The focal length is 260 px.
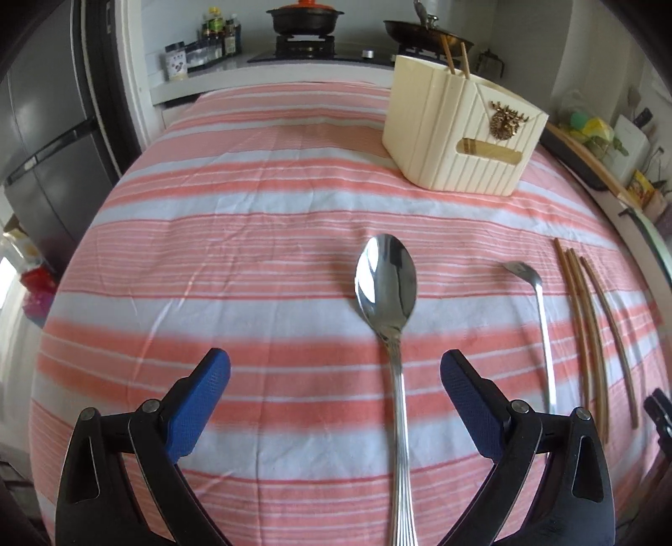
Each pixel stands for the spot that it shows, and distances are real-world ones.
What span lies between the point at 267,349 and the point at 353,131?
30.1 cm

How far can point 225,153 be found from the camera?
0.26 meters

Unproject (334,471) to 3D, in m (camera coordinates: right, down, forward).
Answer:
(0.001, 0.098, 0.105)

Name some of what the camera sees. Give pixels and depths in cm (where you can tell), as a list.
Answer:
- smaller spoon (539, 311): 16.7 cm
- pot (304, 18)
- cream utensil holder (457, 130): 18.9 cm
- grey fridge (45, 139)
- large steel spoon (388, 289): 15.7 cm

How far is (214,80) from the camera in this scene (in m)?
0.44

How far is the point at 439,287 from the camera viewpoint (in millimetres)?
176

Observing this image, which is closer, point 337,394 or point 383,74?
point 337,394

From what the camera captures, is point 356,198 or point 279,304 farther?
point 356,198

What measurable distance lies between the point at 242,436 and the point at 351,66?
67.8 centimetres

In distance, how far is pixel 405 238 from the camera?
0.20 metres

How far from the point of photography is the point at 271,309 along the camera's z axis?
0.16 meters

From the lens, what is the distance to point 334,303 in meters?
0.16

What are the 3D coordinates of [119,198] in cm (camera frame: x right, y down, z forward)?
(-24.7, -9.2, 21.3)

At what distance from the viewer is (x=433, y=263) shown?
0.19 metres

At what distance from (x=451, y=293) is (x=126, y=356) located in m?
0.23

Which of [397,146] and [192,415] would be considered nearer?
[192,415]

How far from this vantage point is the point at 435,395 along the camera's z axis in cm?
13.2

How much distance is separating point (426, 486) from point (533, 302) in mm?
170
